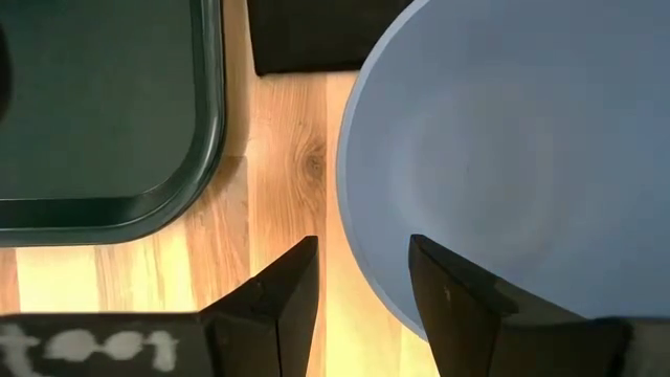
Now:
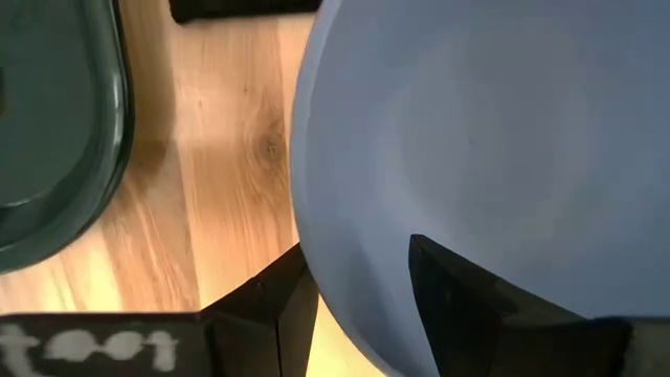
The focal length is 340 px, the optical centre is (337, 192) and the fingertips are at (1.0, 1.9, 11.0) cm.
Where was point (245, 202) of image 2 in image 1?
[292, 207]
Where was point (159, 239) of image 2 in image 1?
[225, 231]
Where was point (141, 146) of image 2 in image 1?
[222, 159]
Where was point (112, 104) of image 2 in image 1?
[211, 128]
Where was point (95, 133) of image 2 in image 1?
[196, 148]
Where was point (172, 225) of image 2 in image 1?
[236, 221]
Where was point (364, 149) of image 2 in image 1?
[383, 168]
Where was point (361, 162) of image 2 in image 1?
[381, 178]
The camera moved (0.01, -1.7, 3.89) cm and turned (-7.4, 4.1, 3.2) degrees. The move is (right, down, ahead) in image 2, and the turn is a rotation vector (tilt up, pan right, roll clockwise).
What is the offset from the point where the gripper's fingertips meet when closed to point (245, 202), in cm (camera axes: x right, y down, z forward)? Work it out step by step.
In image 1: (292, 207)
Lens distortion: small
Without the rotation = (292, 207) rotated by (7.4, -4.1, -3.2) degrees = (267, 166)
Parallax in y = 166 − 202 = -36 px
Pixels from centre = 166 − 192 = -26 px
Depth = (focal length × move down − pixels from centre × move ahead) ÷ parallax = (340 × (-1.7) − (-26) × 3.89) ÷ (-36) = (-578 − (-101.14)) ÷ (-36) = -476.86 ÷ (-36) = 13.2 cm
Right of the camera = (x − centre x) × depth ÷ focal length = (245 − 337) × 13.2 ÷ 340 = -3.6 cm
Down from the camera = (y − centre y) × depth ÷ focal length = (202 − 192) × 13.2 ÷ 340 = 0.4 cm
Offset = (right, down, depth) − fingertips = (-3.6, 0.4, 13.2) − (1.0, 1.9, 11.0) = (-4.6, -1.5, 2.2) cm
Would closing now pinch that exact spot? no
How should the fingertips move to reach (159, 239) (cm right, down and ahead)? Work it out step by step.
In image 1: (225, 231)
Lens distortion: small
Without the rotation = (225, 231) rotated by (7.4, -4.1, -3.2) degrees = (199, 194)
Parallax in y = 194 − 239 = -45 px
Pixels from centre = 194 − 192 = 2 px
Depth = (focal length × move down − pixels from centre × move ahead) ÷ parallax = (340 × (-1.7) − 2 × 3.89) ÷ (-45) = (-578 − 7.78) ÷ (-45) = -585.78 ÷ (-45) = 13.0 cm
Right of the camera = (x − centre x) × depth ÷ focal length = (159 − 337) × 13.0 ÷ 340 = -6.8 cm
Down from the camera = (y − centre y) × depth ÷ focal length = (239 − 192) × 13.0 ÷ 340 = 1.8 cm
Offset = (right, down, depth) − fingertips = (-6.8, 1.8, 13.0) − (1.0, 1.9, 11.0) = (-7.8, -0.1, 2.0) cm
Would closing now pinch that exact spot? no
